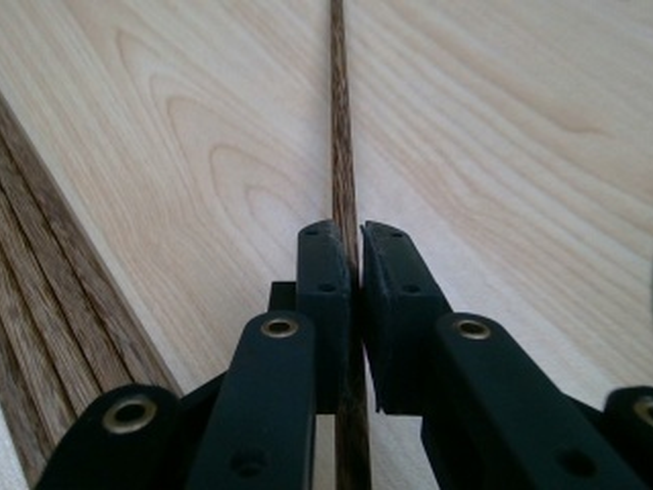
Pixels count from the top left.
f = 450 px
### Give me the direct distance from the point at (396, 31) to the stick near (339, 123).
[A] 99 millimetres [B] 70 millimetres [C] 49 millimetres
[B] 70 millimetres

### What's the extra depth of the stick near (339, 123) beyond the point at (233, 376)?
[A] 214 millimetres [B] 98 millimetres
[B] 98 millimetres

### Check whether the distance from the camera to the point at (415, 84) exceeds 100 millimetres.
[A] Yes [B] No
[A] Yes

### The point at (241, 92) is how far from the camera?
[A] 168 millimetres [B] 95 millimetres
[A] 168 millimetres

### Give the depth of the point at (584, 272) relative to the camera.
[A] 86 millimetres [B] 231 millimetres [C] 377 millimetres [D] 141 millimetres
[D] 141 millimetres

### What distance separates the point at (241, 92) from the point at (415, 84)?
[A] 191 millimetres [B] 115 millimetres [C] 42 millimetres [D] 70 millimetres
[D] 70 millimetres

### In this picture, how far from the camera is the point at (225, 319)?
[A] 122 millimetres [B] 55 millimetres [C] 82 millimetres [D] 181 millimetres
[A] 122 millimetres

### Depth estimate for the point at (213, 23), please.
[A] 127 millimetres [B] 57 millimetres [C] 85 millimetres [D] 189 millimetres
[D] 189 millimetres

